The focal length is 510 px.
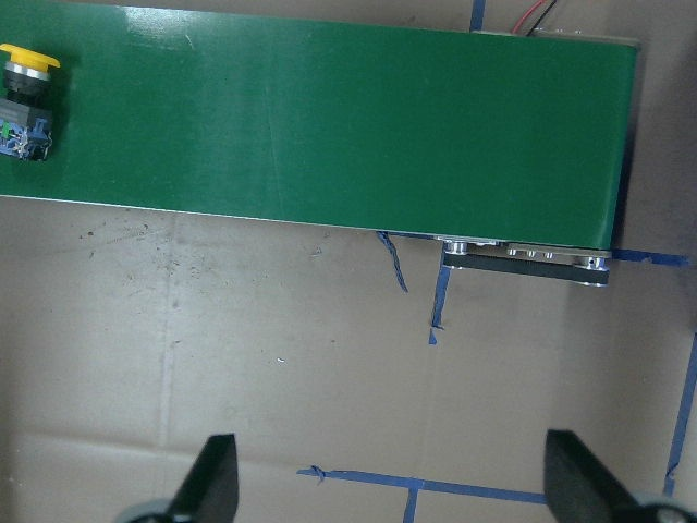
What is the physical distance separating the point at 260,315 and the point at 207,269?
0.07 m

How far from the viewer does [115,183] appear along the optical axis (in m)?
0.39

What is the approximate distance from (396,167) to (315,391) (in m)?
0.23

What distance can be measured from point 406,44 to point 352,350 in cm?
26.6

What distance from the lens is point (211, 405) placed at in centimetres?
48.6

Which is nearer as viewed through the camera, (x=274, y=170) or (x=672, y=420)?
(x=274, y=170)

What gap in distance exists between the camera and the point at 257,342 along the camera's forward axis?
0.48 metres

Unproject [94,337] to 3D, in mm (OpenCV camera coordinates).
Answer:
(-245, 72, 483)

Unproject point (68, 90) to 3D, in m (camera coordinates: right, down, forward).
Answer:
(-0.217, -0.131, 0.387)

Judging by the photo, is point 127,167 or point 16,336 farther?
point 16,336

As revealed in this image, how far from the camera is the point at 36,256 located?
0.48 m

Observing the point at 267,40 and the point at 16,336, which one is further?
the point at 16,336

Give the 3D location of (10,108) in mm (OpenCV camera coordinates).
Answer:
(-248, -112, 367)

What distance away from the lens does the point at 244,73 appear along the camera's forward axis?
1.243ft

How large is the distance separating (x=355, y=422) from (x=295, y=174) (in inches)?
9.58

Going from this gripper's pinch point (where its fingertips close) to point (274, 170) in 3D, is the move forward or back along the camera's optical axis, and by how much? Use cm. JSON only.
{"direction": "forward", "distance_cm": 22.5}

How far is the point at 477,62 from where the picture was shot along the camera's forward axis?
1.217 ft

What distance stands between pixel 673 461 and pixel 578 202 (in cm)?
28.3

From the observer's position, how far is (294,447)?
0.49 m

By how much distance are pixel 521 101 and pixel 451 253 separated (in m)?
0.13

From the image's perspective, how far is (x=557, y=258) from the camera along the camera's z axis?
0.39 metres

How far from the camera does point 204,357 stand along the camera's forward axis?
0.48 m

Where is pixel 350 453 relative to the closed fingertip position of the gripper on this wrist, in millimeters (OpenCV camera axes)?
(-12, 127, 325)

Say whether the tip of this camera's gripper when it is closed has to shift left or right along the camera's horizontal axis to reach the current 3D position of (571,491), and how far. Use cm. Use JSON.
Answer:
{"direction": "right", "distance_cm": 4.4}

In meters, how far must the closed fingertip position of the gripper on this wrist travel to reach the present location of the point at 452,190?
0.26
